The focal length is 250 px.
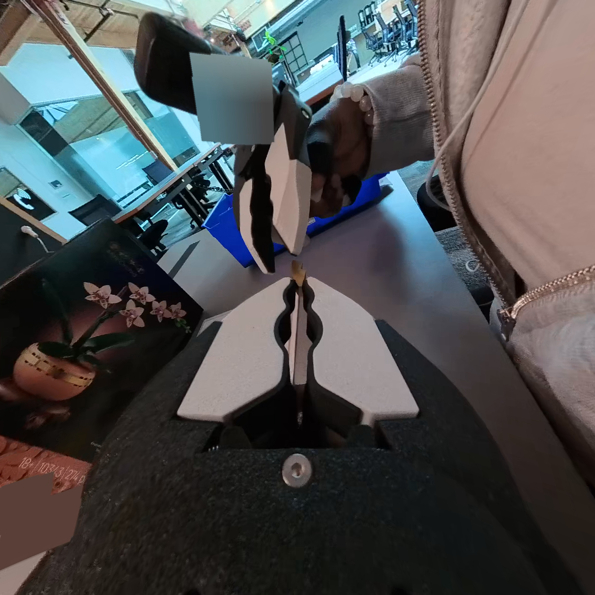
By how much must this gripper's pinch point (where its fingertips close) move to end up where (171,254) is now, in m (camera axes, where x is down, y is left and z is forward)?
(-0.133, 0.416, 0.681)

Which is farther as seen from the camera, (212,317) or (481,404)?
(212,317)

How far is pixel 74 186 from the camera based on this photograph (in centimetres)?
432.3

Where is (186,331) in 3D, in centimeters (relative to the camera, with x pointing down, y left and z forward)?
(5.3, 17.2, 38.7)

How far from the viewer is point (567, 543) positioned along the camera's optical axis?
111mm

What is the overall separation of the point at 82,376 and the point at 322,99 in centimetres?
191.0

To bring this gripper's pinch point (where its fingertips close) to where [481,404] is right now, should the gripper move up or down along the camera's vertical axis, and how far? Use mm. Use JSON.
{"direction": "down", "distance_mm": 78}

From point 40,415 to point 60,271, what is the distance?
5.51 inches

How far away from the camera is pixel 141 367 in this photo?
0.311 m

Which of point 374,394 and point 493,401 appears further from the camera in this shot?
point 493,401

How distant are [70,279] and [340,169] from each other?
0.303m

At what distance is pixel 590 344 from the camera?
0.102 metres

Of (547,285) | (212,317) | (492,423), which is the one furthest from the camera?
(212,317)

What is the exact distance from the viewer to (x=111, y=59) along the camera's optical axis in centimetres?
452.5

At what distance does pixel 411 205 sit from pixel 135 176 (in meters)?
5.827

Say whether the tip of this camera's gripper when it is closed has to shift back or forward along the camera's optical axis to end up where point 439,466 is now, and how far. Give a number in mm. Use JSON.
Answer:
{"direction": "back", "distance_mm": 91}

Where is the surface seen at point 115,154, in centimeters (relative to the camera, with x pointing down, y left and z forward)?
(-256.3, 326.4, 448.3)

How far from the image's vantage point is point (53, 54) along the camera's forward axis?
3.846 metres

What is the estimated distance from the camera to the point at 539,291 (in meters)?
0.131

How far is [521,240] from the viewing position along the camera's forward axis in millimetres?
140

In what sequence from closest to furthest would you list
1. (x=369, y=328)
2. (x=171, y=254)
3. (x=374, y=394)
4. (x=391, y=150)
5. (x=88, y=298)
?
(x=374, y=394) → (x=369, y=328) → (x=391, y=150) → (x=88, y=298) → (x=171, y=254)

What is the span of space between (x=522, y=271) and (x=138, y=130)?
494.9cm

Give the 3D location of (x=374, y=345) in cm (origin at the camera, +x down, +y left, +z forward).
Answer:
(1.6, -2.6, 8.4)

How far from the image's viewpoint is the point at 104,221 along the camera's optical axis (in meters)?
0.316

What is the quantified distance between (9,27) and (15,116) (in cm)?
115.5

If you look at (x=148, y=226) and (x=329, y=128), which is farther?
(x=148, y=226)

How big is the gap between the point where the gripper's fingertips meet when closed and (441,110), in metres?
0.165
